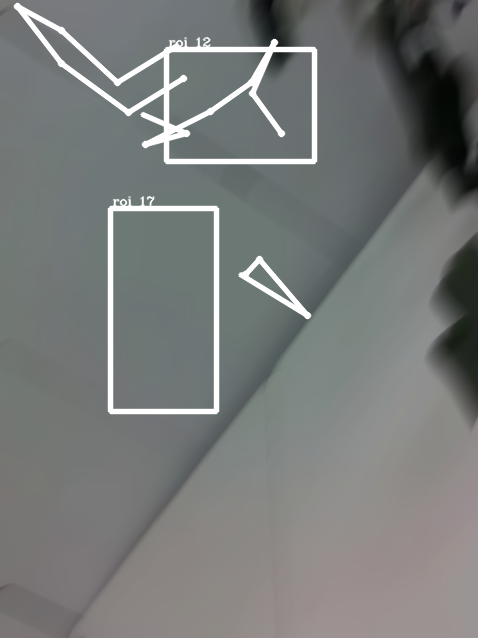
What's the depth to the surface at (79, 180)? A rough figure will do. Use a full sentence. Along the camera's viewing axis, the surface at (79, 180) is 807 mm out.
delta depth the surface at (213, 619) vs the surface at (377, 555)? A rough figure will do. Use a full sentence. In this image, the surface at (213, 619) is behind the surface at (377, 555) by roughly 174 mm.
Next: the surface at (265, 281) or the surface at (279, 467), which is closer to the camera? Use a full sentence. Between the surface at (265, 281) and the surface at (279, 467), the lens is nearest to the surface at (279, 467).
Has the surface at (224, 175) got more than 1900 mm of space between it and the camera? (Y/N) N
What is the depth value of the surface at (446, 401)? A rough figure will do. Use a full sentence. The distance from the camera to the surface at (446, 401) is 432 mm.
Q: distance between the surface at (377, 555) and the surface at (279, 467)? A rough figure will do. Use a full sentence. From the surface at (377, 555) to the surface at (279, 467) it is 245 mm.
